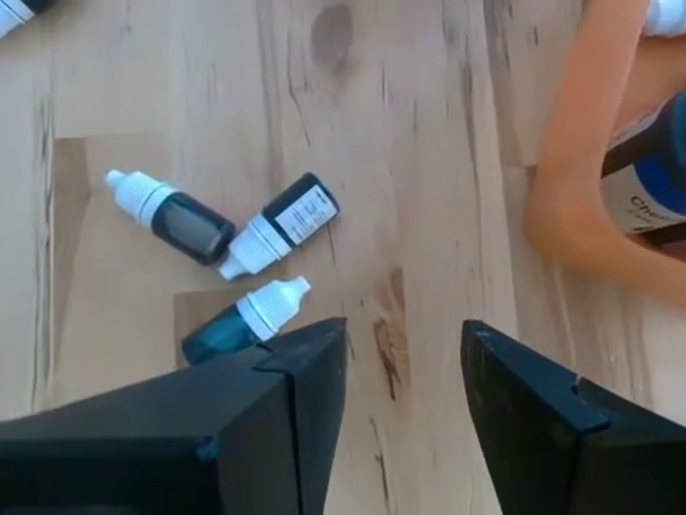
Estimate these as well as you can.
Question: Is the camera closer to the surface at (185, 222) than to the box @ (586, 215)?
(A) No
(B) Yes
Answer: A

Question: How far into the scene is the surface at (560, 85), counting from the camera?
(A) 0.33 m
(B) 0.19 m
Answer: B

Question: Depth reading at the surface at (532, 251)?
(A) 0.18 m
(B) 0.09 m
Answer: A

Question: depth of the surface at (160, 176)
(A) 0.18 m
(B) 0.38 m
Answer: A

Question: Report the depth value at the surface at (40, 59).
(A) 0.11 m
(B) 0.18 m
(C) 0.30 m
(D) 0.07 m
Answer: B

